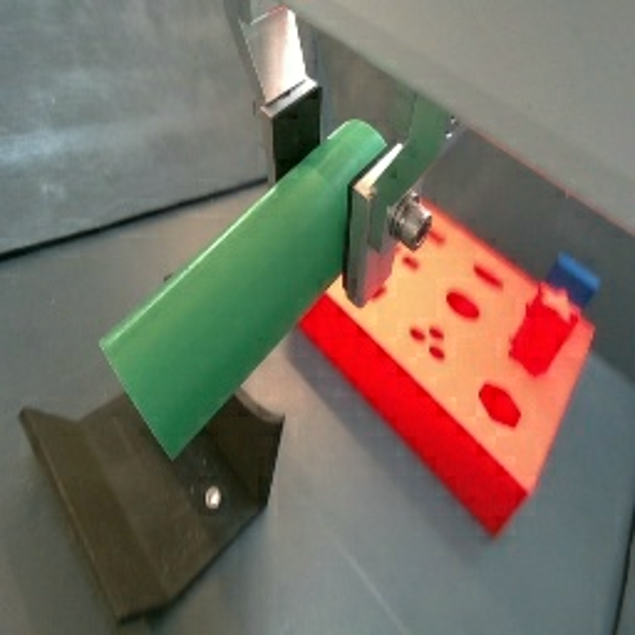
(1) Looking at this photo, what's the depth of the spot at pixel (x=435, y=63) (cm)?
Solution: It's 6.4 cm away.
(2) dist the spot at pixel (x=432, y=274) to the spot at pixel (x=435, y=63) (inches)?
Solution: Around 14.0 in.
